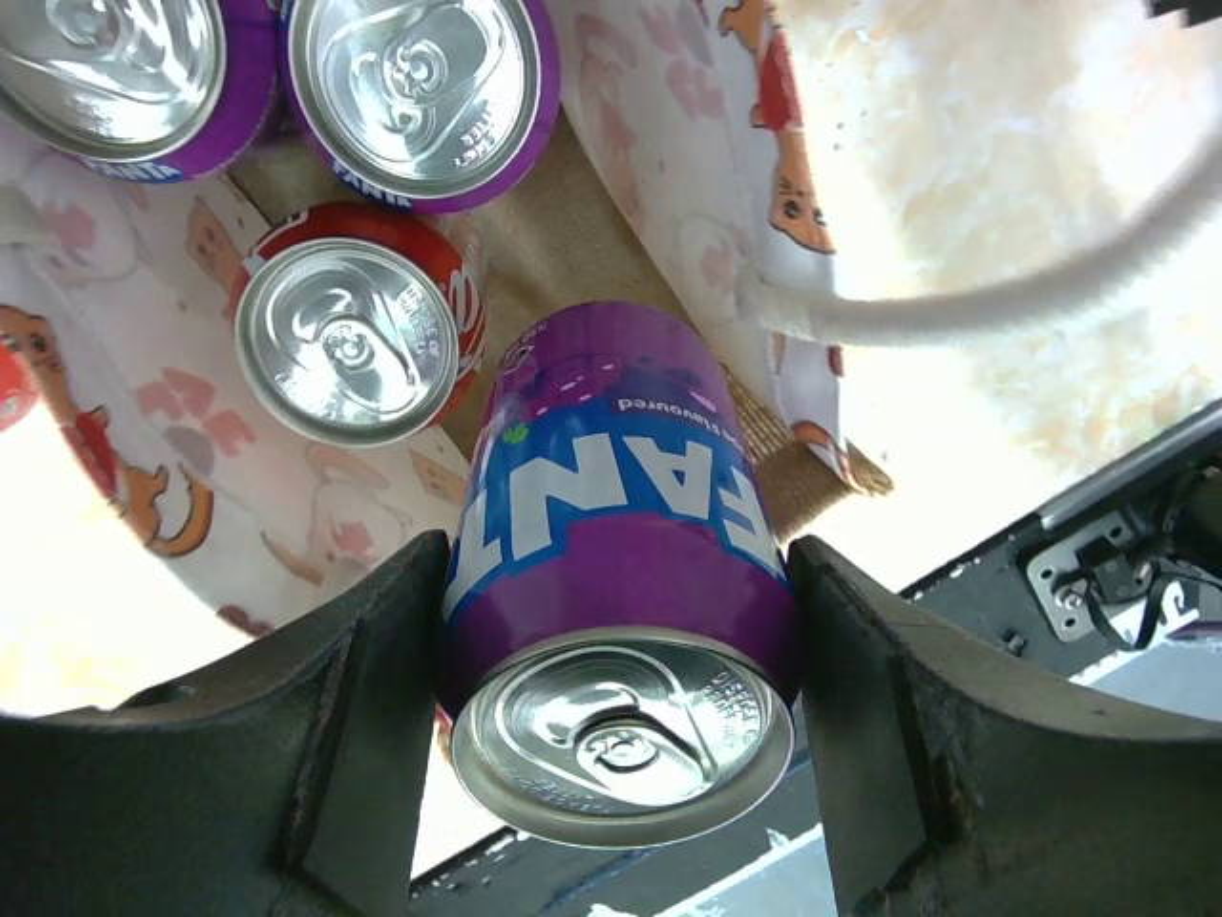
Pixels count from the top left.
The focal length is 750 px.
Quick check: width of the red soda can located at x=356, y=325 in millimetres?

62 millimetres.

